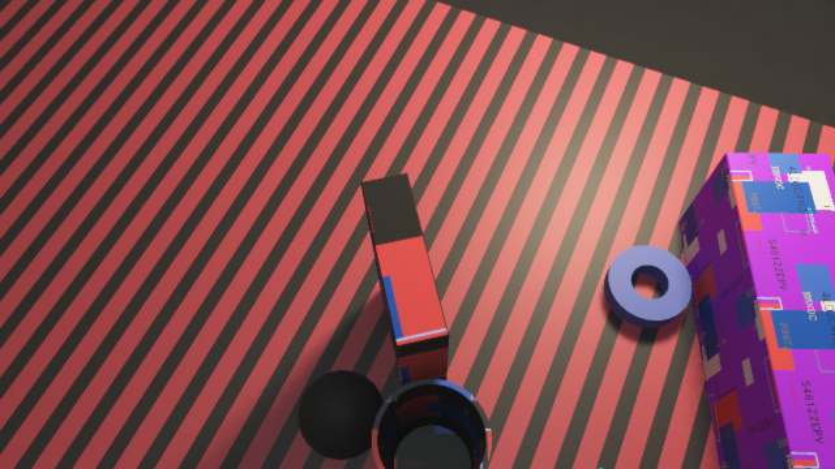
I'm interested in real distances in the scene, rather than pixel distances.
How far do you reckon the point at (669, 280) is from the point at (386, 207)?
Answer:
28.5 cm
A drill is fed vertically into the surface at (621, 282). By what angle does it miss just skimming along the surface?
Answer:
90 degrees
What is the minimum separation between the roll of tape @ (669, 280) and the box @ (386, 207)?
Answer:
16.0 cm
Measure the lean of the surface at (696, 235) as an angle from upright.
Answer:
0 degrees
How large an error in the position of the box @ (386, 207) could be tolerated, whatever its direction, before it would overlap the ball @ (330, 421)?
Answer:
1.6 cm
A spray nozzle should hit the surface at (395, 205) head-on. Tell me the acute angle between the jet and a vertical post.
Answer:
0 degrees
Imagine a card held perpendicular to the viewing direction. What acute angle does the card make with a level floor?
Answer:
27 degrees
